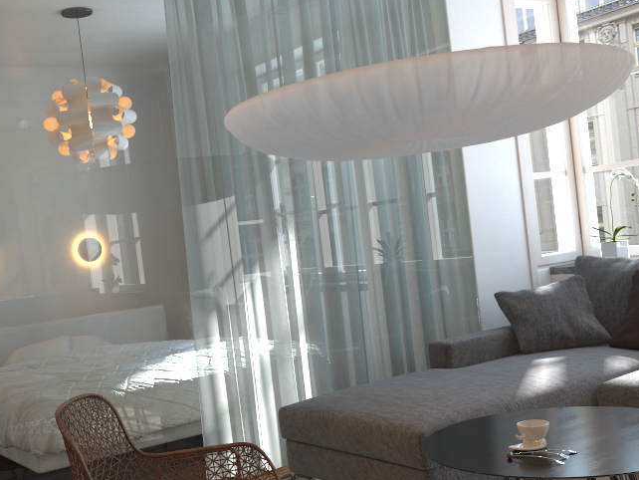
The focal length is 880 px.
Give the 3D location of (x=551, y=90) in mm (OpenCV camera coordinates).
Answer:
(714, -461, 2813)

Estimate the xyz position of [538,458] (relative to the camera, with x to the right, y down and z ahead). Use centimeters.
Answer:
(61, 61, 249)

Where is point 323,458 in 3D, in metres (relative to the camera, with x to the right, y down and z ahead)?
(0.02, 0.94, 3.78)

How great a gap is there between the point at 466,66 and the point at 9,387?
2.20 metres

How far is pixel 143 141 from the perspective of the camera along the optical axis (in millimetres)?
3928

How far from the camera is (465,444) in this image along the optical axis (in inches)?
107

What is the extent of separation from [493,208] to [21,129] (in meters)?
2.78

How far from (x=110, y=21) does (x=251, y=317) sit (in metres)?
1.50

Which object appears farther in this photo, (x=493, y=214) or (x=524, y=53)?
(x=493, y=214)

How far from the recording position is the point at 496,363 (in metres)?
4.37

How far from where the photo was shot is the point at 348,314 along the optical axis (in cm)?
455

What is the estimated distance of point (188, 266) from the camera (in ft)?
13.2

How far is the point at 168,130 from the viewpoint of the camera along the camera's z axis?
158 inches

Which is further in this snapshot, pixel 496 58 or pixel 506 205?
pixel 506 205

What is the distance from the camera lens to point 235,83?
4.24m

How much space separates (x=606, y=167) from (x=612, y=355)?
160 centimetres

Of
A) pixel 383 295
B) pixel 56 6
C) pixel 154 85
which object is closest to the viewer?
pixel 56 6

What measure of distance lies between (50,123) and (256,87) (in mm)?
1071

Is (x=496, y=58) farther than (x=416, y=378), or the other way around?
(x=416, y=378)

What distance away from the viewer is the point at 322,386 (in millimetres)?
4422

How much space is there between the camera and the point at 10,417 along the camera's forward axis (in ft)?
11.4

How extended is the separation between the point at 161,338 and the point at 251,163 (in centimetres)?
96

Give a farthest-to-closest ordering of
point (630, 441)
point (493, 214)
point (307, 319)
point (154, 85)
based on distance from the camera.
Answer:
point (493, 214) → point (307, 319) → point (154, 85) → point (630, 441)
